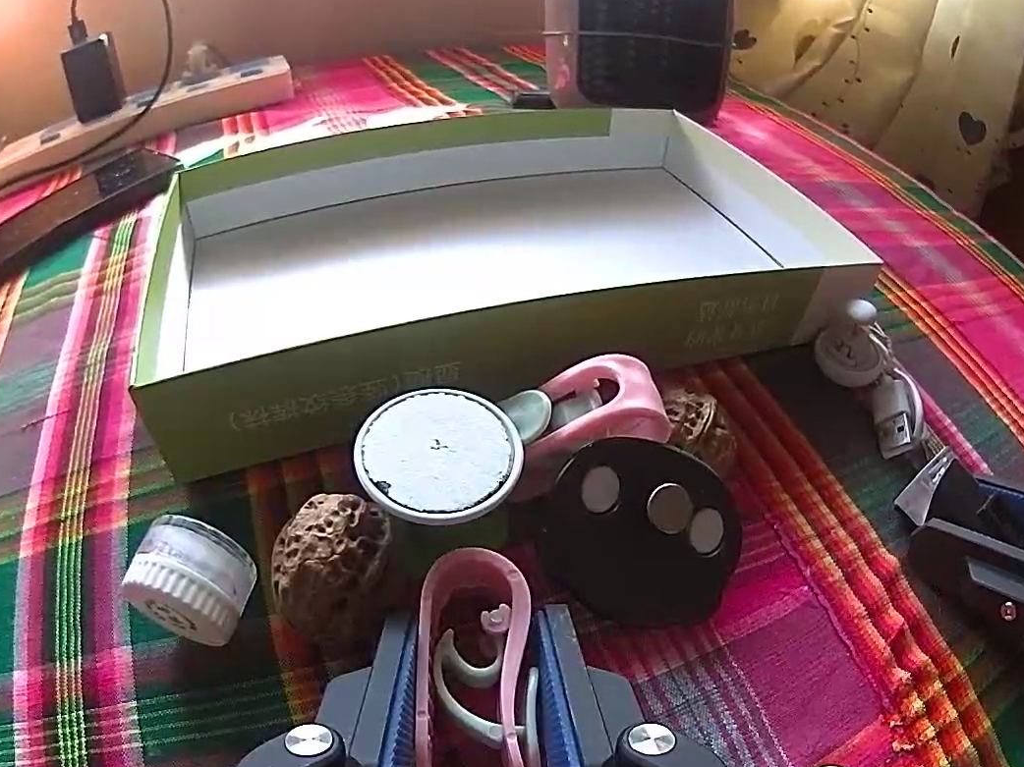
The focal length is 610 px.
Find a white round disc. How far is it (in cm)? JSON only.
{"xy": [435, 456], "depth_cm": 12.1}
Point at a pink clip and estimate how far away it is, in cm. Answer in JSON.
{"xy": [477, 578], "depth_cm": 12.3}
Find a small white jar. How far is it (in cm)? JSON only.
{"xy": [190, 578], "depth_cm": 11.0}
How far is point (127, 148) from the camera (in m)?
0.345
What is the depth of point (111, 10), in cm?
36.6
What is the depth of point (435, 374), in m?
0.151
